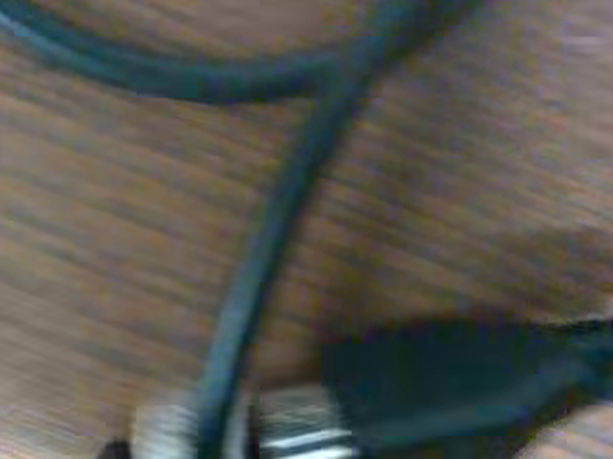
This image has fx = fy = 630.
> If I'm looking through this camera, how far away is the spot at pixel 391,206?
100 millimetres
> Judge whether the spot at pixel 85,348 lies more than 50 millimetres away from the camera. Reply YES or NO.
YES
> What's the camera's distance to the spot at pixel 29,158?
91 millimetres
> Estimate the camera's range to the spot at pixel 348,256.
101 millimetres
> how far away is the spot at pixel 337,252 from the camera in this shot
100 millimetres
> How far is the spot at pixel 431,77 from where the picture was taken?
98 millimetres
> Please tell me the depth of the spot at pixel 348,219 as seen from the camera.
100 millimetres
